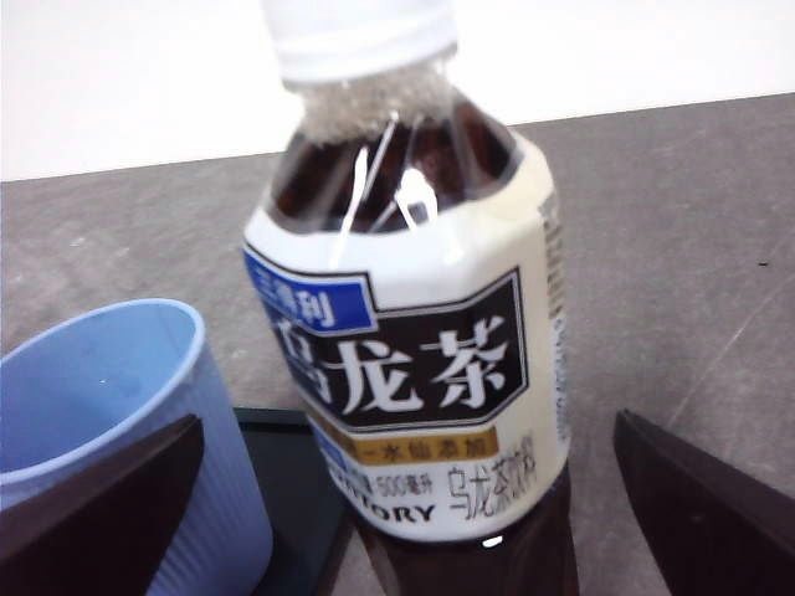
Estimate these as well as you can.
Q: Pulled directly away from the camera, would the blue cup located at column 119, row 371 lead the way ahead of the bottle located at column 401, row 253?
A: Yes
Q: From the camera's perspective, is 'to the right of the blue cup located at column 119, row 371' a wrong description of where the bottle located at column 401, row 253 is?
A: No
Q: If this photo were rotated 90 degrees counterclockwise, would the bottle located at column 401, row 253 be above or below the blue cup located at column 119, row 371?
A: Above
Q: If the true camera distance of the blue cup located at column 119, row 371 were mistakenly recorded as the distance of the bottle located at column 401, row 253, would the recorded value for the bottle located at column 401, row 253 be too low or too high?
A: Too high
